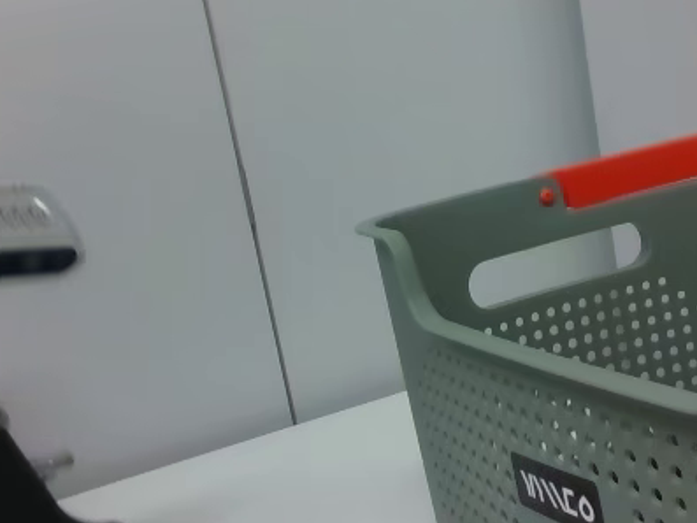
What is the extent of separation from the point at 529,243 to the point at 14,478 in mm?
289

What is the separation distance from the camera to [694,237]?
60.7 cm

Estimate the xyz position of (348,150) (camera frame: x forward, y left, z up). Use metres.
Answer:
(0.892, 0.000, 0.094)

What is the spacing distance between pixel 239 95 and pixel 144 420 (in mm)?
275

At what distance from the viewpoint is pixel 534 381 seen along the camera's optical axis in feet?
1.245

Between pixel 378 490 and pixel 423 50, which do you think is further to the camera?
pixel 423 50

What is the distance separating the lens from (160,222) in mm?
847

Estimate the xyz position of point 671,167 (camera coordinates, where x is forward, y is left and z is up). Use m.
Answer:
(0.601, -0.182, 0.053)

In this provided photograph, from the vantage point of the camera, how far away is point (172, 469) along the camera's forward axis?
83.1 cm

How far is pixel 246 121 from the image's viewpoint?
0.859 m

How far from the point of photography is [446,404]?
0.468m

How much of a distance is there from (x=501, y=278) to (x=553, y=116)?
15.2 cm

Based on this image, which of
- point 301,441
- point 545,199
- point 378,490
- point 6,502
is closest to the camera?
point 6,502

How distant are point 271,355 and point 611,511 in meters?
0.560

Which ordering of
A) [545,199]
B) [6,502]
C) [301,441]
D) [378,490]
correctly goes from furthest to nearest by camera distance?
1. [301,441]
2. [378,490]
3. [545,199]
4. [6,502]

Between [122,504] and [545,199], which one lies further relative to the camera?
[122,504]

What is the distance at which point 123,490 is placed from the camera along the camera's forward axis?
80.8 cm

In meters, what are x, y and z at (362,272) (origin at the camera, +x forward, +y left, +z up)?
(0.914, -0.012, -0.010)

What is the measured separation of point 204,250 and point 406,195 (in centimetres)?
18.2

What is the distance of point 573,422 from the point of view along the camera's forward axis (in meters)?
0.362

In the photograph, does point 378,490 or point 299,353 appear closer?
point 378,490

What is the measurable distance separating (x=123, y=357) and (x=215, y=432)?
10.2cm

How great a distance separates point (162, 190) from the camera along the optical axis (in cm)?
84.4
